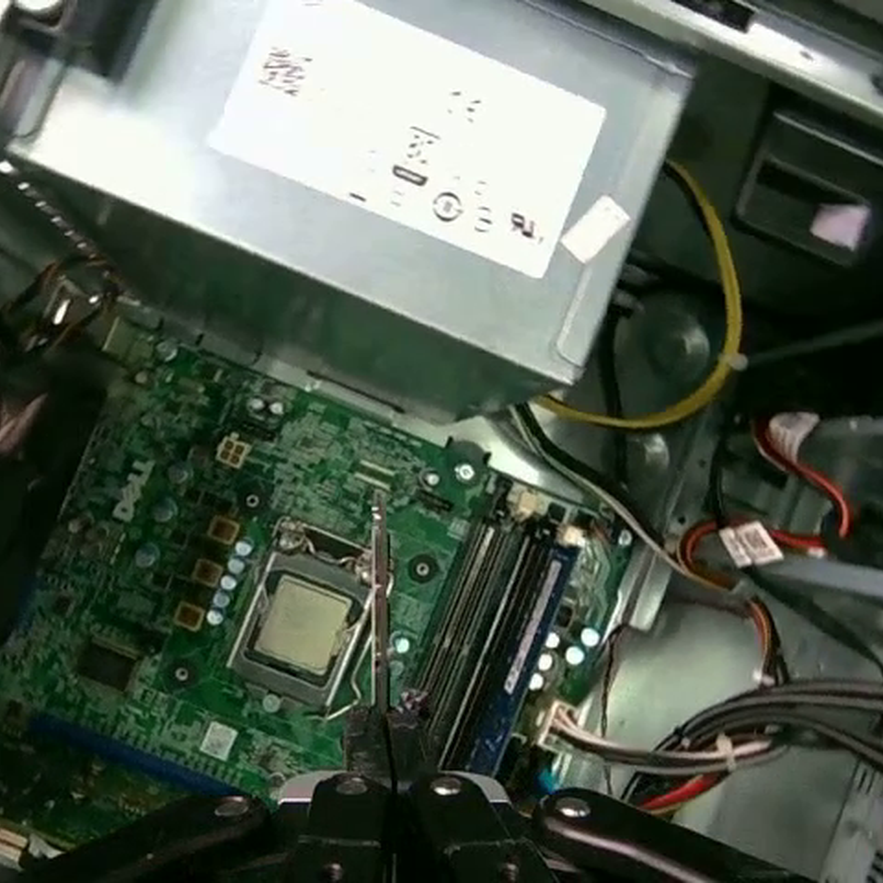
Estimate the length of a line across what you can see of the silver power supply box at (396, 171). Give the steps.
Real size ≈ 11.5 cm
Opposite edges: (127, 68), (620, 257)
Size in the image = √((620 - 127)² + (257 - 68)²) = 528 px
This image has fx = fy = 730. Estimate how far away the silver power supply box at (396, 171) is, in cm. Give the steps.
Distance from the camera = focal length · real size / size in the image = 730 · 11.5 / 528 = 15.9 cm
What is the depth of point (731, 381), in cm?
31.1
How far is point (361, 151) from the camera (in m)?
0.159
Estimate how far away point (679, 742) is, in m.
0.258
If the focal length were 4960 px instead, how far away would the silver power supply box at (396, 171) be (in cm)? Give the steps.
Distance from the camera = focal length · real size / size in the image = 4960 · 11.5 / 528 = 108.0 cm
